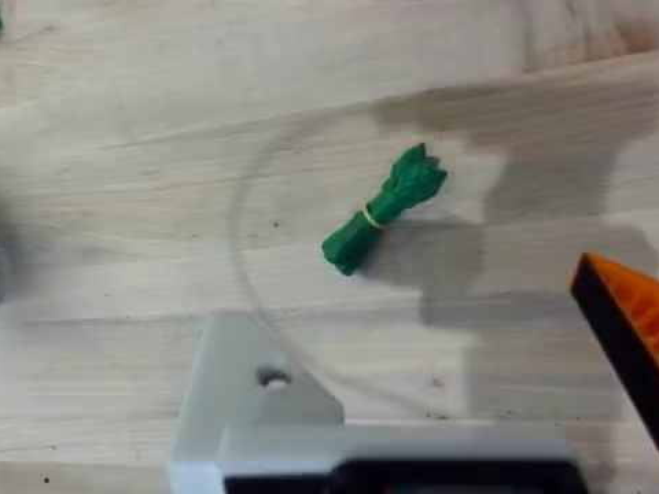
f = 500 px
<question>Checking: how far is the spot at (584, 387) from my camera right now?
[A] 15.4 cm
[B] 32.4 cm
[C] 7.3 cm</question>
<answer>[B] 32.4 cm</answer>
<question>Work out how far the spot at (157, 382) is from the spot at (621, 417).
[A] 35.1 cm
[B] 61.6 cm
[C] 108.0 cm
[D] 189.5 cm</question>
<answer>[A] 35.1 cm</answer>
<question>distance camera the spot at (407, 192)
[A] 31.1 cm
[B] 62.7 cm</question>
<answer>[A] 31.1 cm</answer>
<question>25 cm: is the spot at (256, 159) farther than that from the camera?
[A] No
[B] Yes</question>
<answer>[B] Yes</answer>
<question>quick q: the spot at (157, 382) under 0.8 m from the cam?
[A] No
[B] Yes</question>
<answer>[B] Yes</answer>
